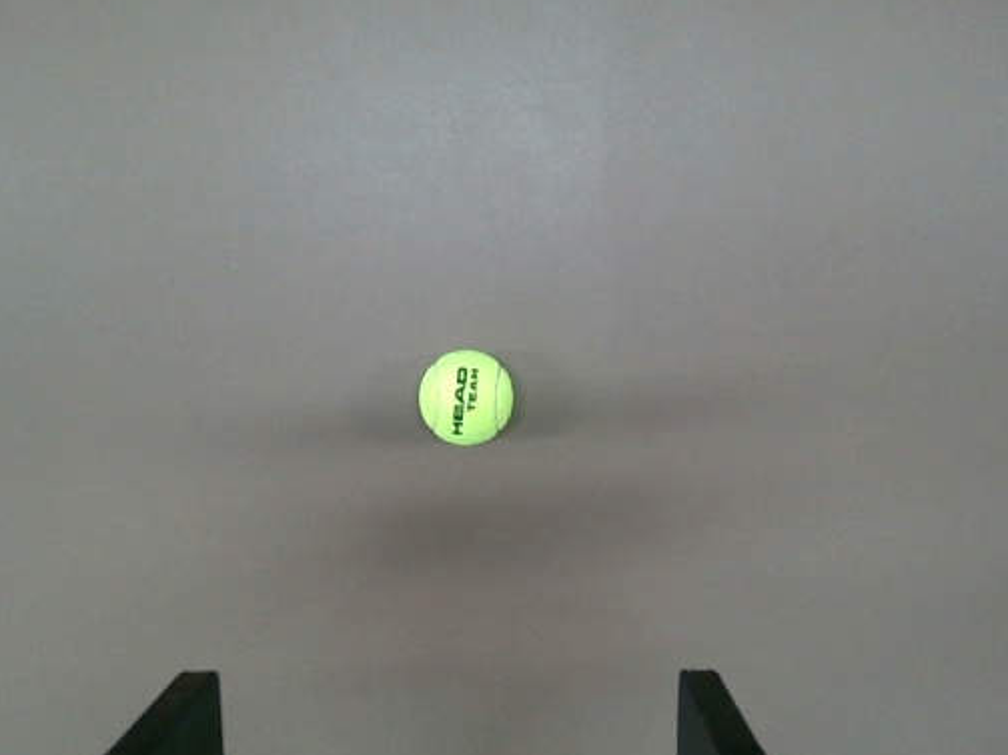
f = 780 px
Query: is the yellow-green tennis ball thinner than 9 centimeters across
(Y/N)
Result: Y
